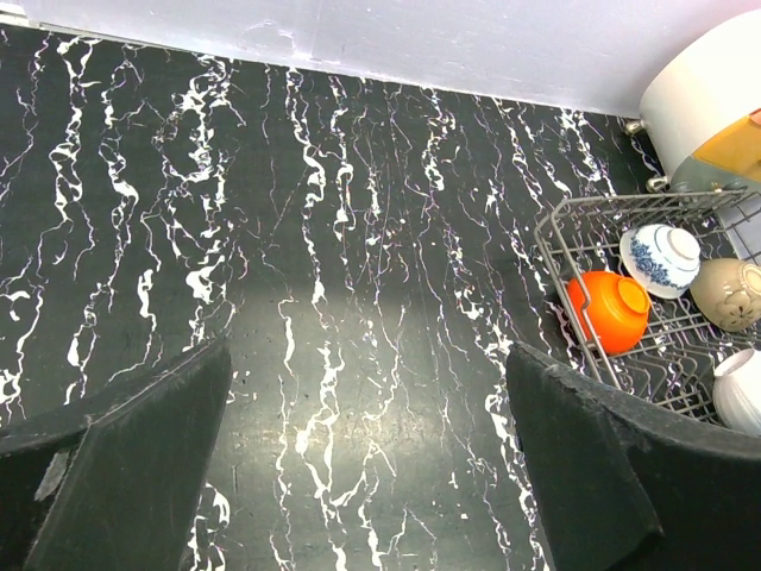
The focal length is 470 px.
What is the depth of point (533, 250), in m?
0.641
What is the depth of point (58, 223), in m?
0.470
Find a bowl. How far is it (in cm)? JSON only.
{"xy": [659, 252], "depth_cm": 63.4}
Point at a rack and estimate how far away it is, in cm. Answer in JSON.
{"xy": [667, 369], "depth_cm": 61.7}
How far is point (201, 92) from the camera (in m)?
0.595
